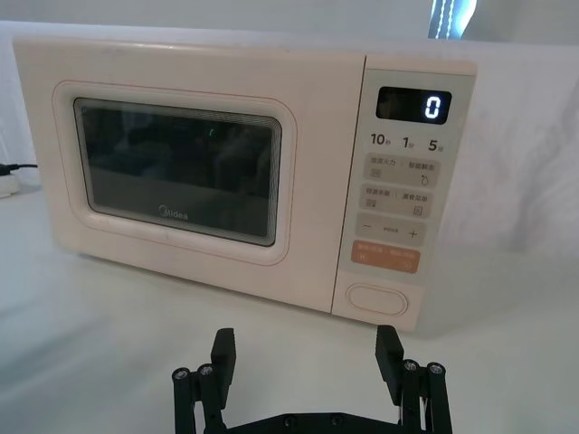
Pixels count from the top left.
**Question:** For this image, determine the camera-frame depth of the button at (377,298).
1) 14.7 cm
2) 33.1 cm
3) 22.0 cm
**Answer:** 2

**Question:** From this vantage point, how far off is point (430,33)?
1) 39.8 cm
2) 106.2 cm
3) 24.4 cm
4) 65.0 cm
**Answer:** 4

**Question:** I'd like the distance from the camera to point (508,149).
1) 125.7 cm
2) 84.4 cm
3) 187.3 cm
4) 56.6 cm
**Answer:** 4

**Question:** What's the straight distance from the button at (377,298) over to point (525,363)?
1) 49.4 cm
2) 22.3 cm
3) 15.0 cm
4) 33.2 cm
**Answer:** 3

